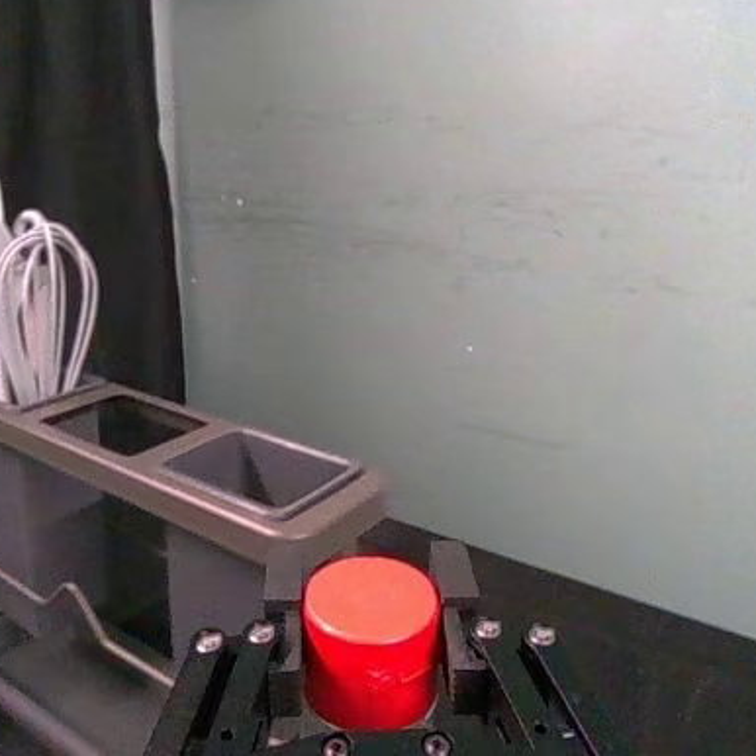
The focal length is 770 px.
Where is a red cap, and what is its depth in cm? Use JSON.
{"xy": [369, 608], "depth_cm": 13.9}
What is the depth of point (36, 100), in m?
0.937
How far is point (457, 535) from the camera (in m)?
0.891
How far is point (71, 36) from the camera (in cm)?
94.0
